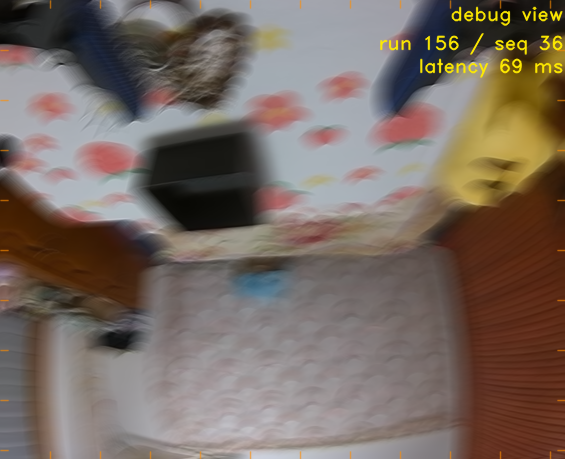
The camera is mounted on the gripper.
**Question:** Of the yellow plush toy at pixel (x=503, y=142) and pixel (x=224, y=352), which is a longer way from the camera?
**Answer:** Pixel (x=224, y=352).

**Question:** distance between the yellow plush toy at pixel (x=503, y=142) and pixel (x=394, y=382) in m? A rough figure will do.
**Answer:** 2.0 meters.

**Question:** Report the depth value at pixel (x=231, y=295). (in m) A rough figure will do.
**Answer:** 2.2 meters.

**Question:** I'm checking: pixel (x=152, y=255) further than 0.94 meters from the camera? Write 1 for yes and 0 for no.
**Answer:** 1

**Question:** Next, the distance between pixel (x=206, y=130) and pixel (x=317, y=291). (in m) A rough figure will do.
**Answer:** 2.0 meters.

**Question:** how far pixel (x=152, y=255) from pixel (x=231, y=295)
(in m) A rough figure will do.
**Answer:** 0.9 meters.

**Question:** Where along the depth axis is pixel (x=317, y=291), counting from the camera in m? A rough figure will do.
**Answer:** 2.2 meters.

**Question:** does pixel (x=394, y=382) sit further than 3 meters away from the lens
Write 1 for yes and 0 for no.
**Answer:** 0

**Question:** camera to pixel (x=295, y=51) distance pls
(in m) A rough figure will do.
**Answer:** 0.2 meters.

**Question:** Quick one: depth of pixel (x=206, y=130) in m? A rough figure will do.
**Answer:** 0.3 meters.

